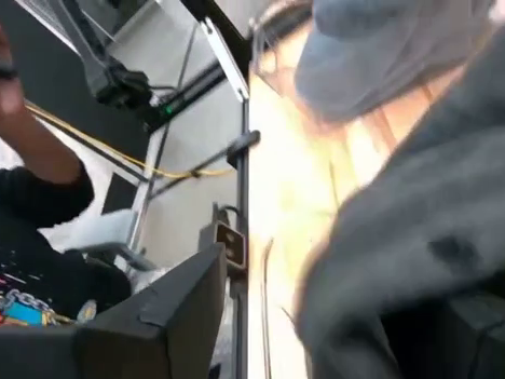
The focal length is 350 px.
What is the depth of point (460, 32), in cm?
31.1
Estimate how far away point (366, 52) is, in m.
0.317
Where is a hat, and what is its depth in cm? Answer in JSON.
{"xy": [383, 42], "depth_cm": 31.0}
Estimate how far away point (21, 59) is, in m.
2.401
